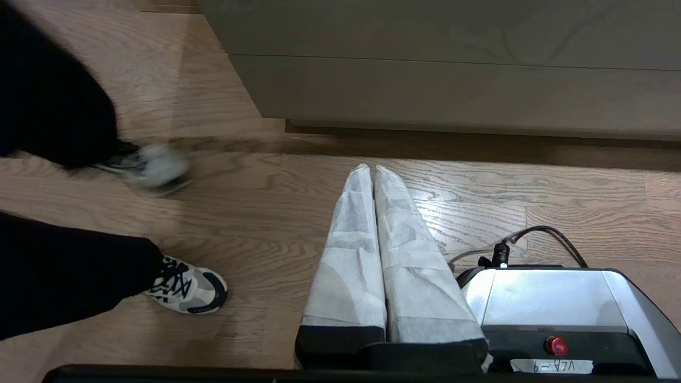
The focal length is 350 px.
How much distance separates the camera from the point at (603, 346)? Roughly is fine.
I'd estimate 57 cm.
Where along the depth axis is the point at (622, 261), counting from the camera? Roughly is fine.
It's about 83 cm away.
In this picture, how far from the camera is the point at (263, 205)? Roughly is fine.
About 87 cm.
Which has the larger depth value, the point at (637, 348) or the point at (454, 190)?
The farther one is the point at (454, 190).
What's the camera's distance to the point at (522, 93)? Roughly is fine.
It's roughly 66 cm from the lens.
